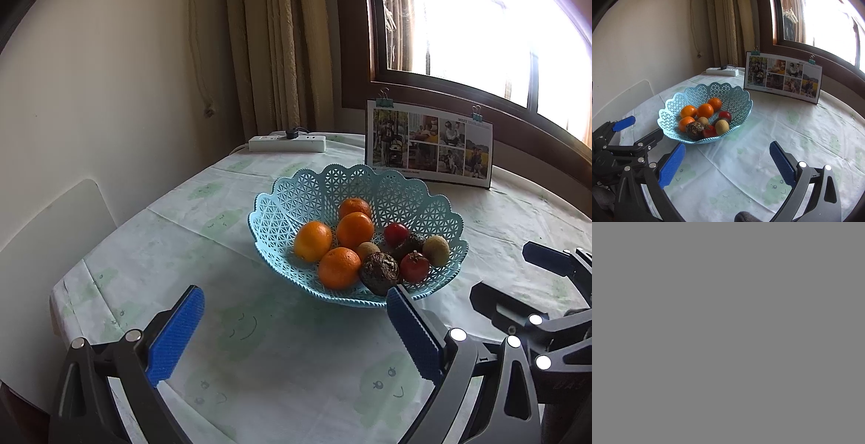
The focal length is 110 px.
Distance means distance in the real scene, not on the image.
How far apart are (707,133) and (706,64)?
2.772 ft

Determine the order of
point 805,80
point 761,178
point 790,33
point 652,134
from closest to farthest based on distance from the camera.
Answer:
1. point 652,134
2. point 761,178
3. point 805,80
4. point 790,33

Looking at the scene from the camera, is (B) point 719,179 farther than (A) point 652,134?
Yes

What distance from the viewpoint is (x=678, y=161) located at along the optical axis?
87 millimetres

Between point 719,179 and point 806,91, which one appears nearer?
point 719,179

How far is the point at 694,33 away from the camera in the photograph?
64.2cm

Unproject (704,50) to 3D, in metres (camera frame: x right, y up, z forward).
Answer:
(-0.206, 0.535, 0.779)

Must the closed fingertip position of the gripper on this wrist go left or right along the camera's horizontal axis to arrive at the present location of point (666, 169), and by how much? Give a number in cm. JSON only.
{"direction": "left", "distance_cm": 5.0}

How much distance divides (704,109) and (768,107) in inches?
6.91

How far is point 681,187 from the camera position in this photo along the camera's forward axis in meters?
0.131

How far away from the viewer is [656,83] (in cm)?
62.6

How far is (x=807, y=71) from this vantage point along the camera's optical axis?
0.263m

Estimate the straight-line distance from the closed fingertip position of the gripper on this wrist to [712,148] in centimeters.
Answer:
8.0

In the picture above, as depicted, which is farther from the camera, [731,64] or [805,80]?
[731,64]

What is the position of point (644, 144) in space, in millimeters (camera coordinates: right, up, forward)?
(-99, -38, 92)

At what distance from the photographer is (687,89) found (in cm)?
29.1

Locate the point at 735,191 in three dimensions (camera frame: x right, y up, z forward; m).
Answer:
(0.011, -0.120, 0.127)

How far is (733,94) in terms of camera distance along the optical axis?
284mm

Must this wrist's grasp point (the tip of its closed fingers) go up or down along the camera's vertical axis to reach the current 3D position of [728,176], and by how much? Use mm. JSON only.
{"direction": "down", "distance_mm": 68}

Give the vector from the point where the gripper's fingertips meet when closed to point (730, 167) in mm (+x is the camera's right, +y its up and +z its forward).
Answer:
(3, -57, 32)

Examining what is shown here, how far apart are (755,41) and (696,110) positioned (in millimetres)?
743

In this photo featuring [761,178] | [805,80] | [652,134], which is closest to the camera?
[652,134]

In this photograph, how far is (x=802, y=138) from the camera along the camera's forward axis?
18.7cm

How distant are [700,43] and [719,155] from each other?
0.883m

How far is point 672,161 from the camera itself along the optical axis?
0.076 metres

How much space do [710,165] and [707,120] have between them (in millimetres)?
96

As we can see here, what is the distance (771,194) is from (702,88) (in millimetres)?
313
